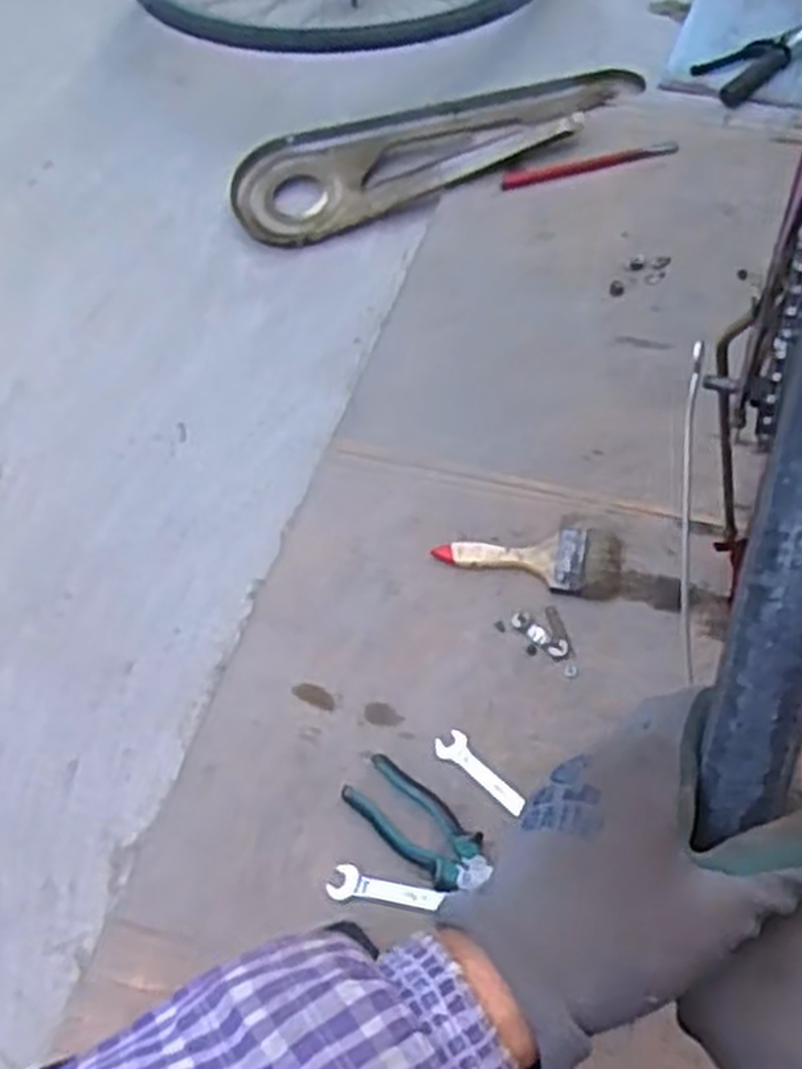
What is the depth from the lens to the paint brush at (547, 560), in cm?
99.2
